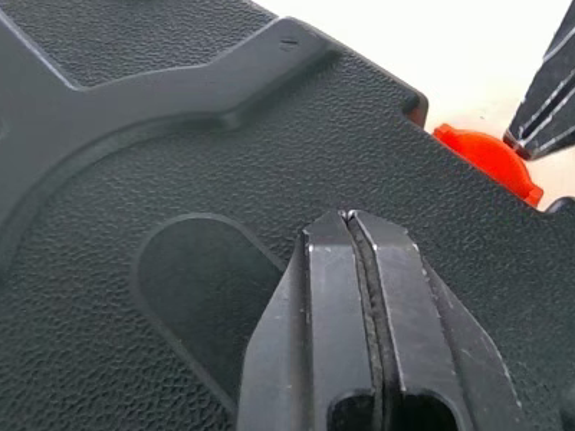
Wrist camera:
Input: Is the spot at pixel [111, 30] set back farther from the camera than the textured lid at [58, 230]?
Output: yes
Input: Can you tell how far the latch at [480, 151] is from the camera?
Output: about 124 millimeters
Input: How far back from the lens is the spot at pixel [256, 197]?
Output: about 113 millimeters
Input: Of the two, the spot at pixel [424, 312] and the spot at pixel [551, 414], which is closest to the camera?
Output: the spot at pixel [424, 312]
Input: What's the straight distance from the spot at pixel [256, 197] over to the spot at pixel [183, 237]?
Output: about 17 millimeters
Input: Do you think the spot at pixel [183, 237] or the spot at pixel [92, 32] is closer to the camera?
Output: the spot at pixel [183, 237]
Input: Checking: how far is the spot at pixel [118, 349] from my camera right now?
Output: about 95 millimeters
Input: Between the latch at [480, 151] and the textured lid at [58, 230], what's the distance?
Output: about 89 millimeters
